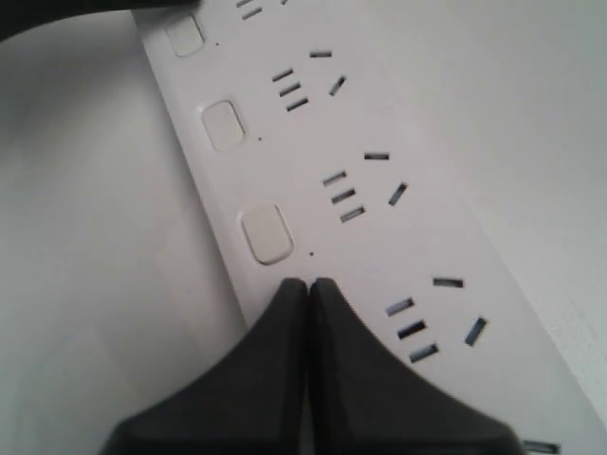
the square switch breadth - 12 mm
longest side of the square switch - 18 mm
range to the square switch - 135 mm
